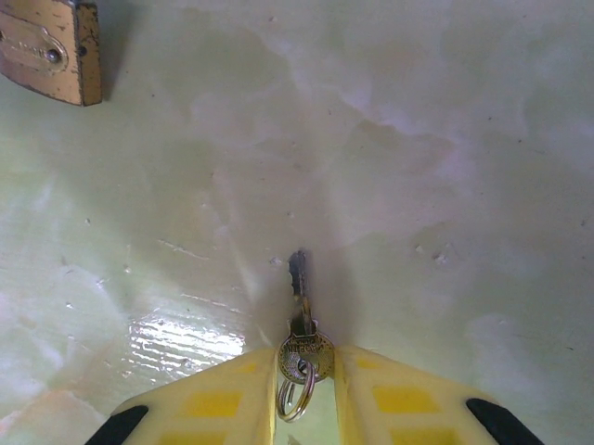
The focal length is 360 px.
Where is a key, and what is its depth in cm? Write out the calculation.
Pixel: (306, 345)
Opposite edges: (306, 253), (306, 361)
Span in pixels = 361 - 253 = 108 px
Physical span ≈ 2.8 cm
Distance = focal length · physical span / span in pixels = 360 · 2.8 / 108 = 9.3 cm
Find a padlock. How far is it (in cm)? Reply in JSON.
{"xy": [48, 36], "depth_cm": 9.0}
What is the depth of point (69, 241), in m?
0.109
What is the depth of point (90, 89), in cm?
9.9
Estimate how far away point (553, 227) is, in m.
0.085
